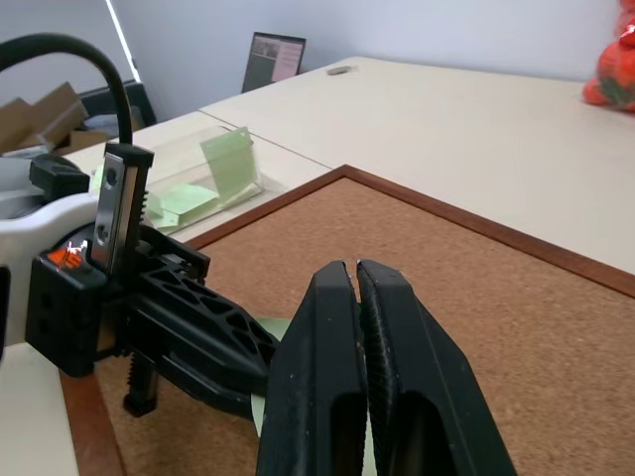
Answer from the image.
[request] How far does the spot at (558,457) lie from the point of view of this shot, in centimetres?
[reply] 15.3 cm
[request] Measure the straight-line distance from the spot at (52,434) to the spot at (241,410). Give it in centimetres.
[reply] 17.1 cm
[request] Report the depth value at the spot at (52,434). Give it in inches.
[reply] 8.7 in
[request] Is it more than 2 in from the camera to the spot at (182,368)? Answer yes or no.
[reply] yes
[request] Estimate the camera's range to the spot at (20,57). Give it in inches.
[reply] 4.2 in
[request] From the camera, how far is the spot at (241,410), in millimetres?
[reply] 120 mm
